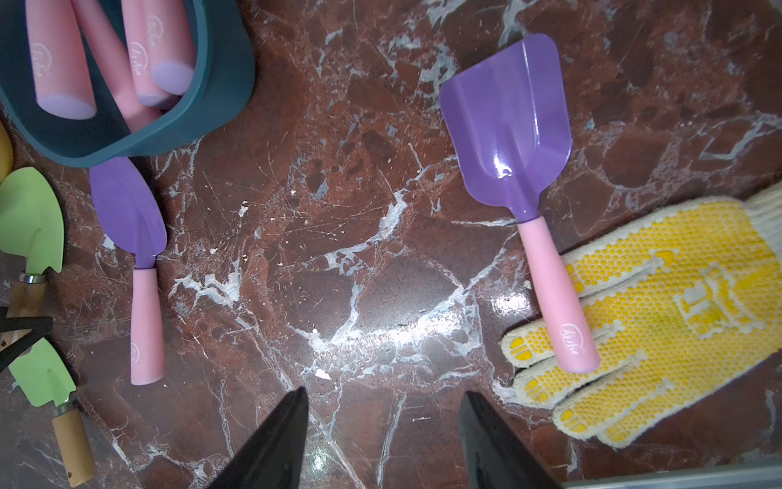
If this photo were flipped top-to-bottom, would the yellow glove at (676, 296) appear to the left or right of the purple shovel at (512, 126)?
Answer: right
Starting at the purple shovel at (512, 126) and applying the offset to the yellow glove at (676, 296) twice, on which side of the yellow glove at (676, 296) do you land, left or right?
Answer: right
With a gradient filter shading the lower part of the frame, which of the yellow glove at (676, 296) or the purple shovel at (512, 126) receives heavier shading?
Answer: the yellow glove
